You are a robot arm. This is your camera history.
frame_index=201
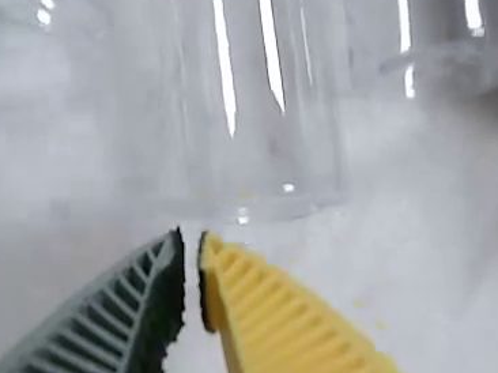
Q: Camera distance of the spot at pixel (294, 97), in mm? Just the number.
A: 175
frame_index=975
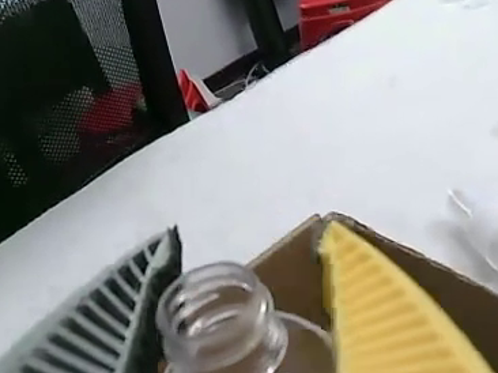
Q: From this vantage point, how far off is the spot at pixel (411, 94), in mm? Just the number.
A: 384
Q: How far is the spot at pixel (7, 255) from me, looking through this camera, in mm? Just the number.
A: 408
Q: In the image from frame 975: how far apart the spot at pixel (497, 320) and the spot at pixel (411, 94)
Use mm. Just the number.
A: 219
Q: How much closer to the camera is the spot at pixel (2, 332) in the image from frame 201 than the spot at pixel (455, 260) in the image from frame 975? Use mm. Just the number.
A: 91
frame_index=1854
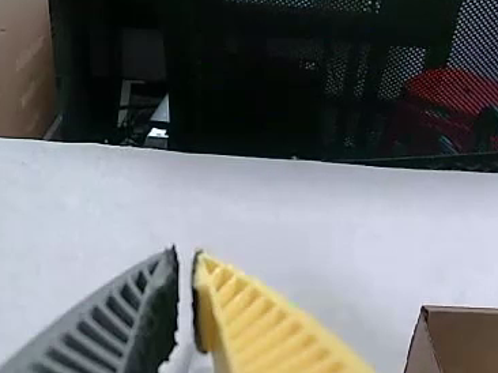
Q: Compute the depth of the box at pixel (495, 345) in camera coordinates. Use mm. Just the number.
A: 345
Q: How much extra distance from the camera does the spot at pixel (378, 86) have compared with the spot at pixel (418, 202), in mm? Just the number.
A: 227
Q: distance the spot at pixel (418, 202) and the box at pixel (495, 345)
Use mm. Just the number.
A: 199
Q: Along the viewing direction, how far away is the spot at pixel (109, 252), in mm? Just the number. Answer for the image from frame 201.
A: 174
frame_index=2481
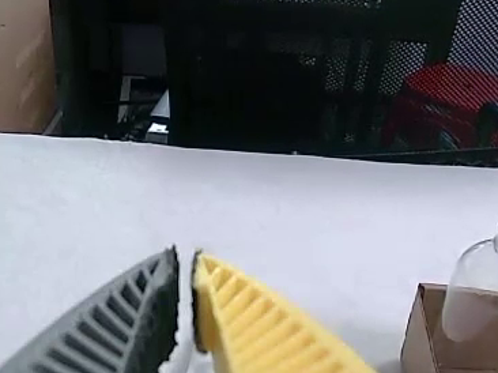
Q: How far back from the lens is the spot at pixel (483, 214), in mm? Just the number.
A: 514
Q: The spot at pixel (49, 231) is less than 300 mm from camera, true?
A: No.
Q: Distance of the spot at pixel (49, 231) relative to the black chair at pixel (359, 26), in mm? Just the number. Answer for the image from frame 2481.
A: 440
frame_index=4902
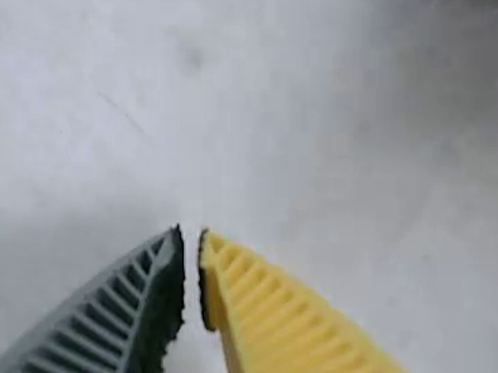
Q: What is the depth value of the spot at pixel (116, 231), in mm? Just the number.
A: 151
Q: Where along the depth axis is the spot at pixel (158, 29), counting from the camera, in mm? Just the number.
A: 155
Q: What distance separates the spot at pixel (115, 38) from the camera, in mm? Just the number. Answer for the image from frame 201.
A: 184
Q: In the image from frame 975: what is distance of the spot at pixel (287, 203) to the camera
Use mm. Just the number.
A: 340
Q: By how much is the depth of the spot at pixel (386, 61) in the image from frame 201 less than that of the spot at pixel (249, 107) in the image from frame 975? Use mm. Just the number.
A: 287
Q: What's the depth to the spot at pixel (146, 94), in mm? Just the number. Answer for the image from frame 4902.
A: 154
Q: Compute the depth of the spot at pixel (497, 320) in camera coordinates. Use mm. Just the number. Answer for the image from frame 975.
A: 189
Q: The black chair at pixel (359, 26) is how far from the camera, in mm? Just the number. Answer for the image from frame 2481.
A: 716
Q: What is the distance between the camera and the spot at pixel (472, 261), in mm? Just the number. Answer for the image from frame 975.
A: 260
